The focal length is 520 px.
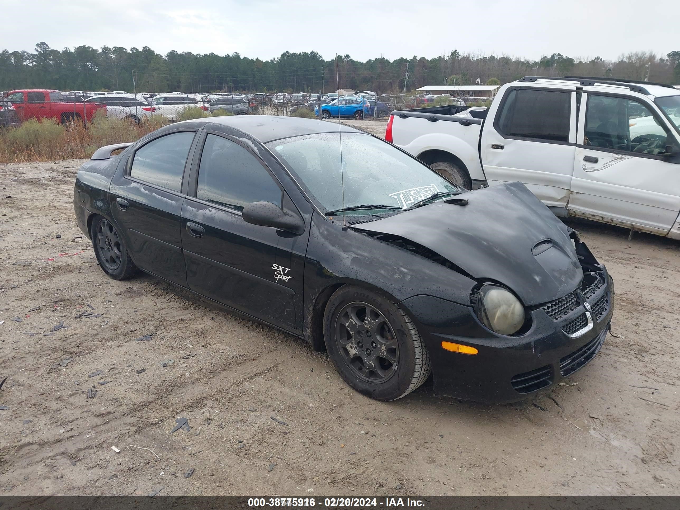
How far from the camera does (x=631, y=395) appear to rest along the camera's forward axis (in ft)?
10.5

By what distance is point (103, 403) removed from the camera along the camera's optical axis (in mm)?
3143

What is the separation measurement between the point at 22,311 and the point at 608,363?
4.66 meters

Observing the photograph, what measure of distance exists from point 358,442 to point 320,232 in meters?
1.25

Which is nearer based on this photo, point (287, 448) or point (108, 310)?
point (287, 448)

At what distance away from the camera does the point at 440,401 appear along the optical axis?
10.3 feet

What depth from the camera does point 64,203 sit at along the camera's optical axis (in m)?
8.61

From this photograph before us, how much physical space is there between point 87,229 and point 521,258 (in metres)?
4.22

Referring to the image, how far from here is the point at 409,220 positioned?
3.20 meters

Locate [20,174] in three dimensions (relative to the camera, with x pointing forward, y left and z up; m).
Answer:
(11.22, 6.92, 1.75)

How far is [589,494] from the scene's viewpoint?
2.42 metres

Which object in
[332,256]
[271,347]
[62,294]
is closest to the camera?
[332,256]

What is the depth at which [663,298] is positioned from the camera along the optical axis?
15.4ft

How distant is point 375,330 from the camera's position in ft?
9.81

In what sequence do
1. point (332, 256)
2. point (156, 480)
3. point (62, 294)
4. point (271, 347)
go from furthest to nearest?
1. point (62, 294)
2. point (271, 347)
3. point (332, 256)
4. point (156, 480)

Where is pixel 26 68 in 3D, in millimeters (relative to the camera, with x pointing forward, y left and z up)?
(55531, 33632, 19998)

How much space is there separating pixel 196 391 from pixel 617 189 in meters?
5.34

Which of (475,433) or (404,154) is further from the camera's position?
(404,154)

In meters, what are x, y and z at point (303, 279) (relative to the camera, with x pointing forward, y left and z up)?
(3.26, 0.23, -0.15)

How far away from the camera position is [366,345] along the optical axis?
3072mm

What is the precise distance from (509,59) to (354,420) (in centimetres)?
7065

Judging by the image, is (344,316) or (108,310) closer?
(344,316)

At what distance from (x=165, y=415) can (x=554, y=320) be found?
89.4 inches
